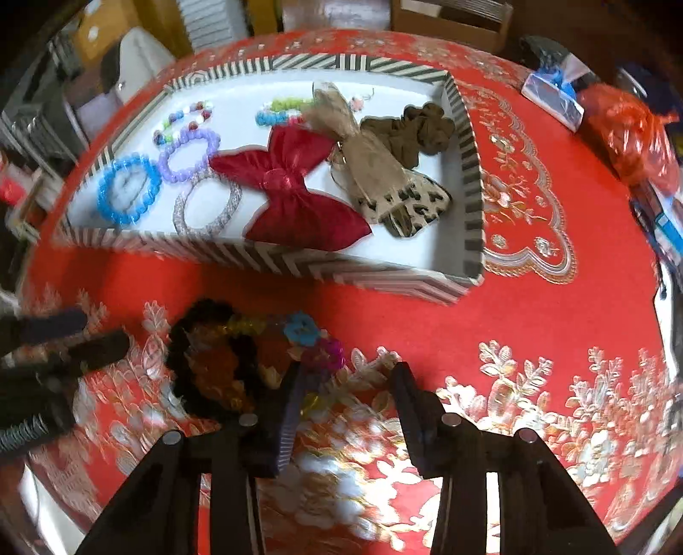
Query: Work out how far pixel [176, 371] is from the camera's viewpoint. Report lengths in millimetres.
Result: 117 mm
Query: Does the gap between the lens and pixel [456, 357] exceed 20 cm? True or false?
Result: false
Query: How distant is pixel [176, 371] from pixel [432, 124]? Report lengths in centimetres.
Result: 21.8 cm
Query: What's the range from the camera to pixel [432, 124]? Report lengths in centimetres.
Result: 14.3 cm
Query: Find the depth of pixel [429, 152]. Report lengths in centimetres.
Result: 16.1 cm
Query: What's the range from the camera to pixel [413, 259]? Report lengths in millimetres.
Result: 142 mm
